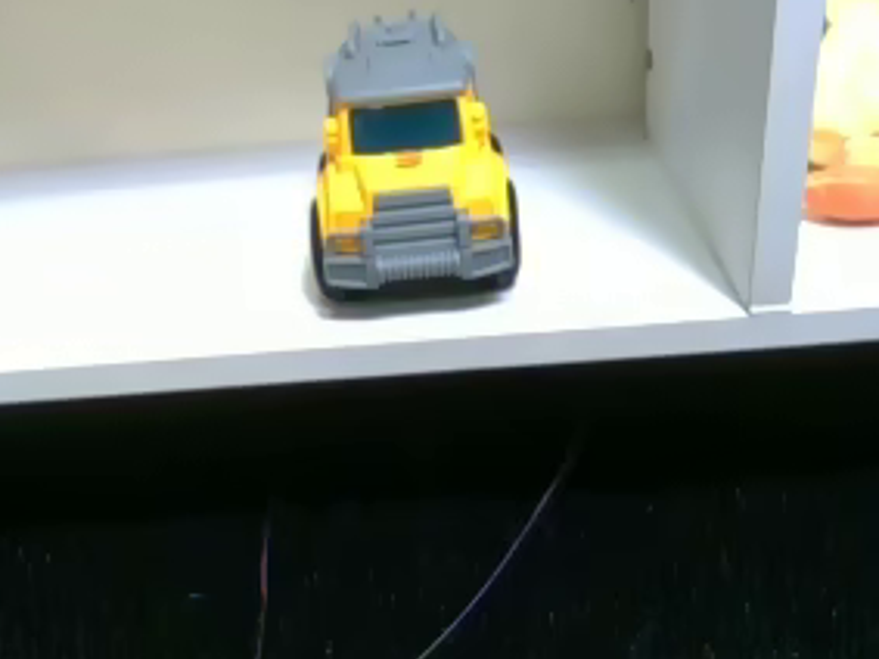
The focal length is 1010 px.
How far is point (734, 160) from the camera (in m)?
0.294
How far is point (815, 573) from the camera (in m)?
0.339
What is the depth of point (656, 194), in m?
0.371
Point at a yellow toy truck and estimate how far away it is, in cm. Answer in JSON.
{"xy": [417, 197], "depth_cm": 26.6}
